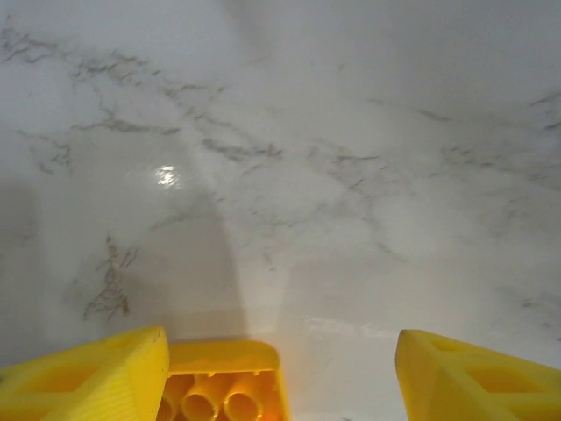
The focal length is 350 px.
**To get my fingers lined up with the yellow brick seen at (224, 385), which way and how far do I move sideways? Use a full sentence.**
The horizontal offset in the image from the tool tip to the yellow brick seen at (224, 385) is 2.0 cm to the left.

**How far in front of the end effector tip, along its axis, is the yellow brick seen at (224, 385)? Use a full sentence.**
For the fingertips to be even with the yellow brick seen at (224, 385), the arm must advance 1.2 cm.

**tell me up or down in the wrist image to point at the yellow brick seen at (224, 385)
Use a full sentence.**
Per the wrist feed, pointing the jaws at the yellow brick seen at (224, 385) needs a move down.

